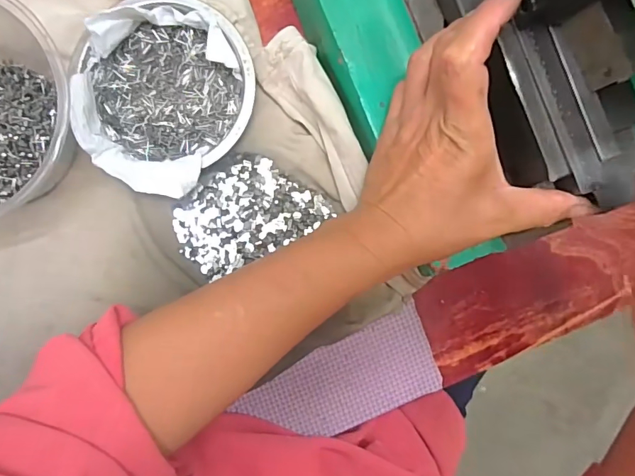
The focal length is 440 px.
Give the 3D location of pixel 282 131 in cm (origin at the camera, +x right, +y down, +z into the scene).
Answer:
(-2.7, -7.6, 31.2)

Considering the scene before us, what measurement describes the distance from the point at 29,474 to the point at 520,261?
1.122 feet

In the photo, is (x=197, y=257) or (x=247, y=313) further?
(x=197, y=257)

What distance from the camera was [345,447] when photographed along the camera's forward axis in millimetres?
317

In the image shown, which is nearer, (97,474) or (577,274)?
(97,474)

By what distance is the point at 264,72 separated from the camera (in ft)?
1.00

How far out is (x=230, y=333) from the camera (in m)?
0.22

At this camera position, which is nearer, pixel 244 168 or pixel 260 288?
pixel 260 288

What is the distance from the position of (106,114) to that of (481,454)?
3.815 ft

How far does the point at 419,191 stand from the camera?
0.23m

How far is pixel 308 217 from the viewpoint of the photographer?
313mm

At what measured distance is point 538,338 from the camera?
366mm

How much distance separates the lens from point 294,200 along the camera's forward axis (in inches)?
12.31

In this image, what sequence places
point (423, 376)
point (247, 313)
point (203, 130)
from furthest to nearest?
point (423, 376)
point (203, 130)
point (247, 313)

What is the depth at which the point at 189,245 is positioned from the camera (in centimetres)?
30.7

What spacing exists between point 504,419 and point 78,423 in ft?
3.66

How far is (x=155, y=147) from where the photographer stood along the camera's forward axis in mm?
302

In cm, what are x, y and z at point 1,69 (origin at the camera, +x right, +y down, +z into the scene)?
(-22.0, -11.7, 28.2)

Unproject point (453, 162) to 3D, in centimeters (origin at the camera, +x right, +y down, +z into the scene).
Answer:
(6.6, -3.8, 22.7)

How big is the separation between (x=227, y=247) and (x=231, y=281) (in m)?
0.07

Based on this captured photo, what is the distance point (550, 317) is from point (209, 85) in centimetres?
31.2

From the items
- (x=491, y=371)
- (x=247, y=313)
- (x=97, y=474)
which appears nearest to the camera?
(x=97, y=474)

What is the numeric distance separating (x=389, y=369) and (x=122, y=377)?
196mm
